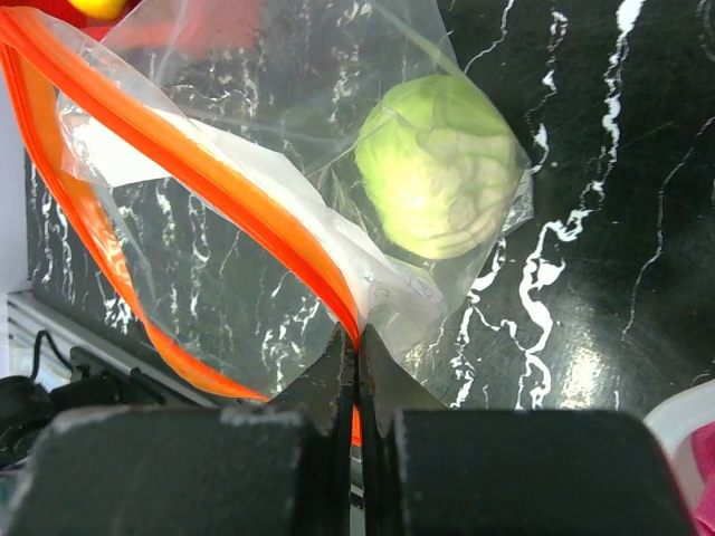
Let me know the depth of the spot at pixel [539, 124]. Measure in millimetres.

271 mm

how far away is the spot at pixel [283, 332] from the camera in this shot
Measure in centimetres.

40.5 cm

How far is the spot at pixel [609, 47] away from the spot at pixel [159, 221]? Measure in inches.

17.2 in

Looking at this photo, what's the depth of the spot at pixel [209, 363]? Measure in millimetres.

466 mm

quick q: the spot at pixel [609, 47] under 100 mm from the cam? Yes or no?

No

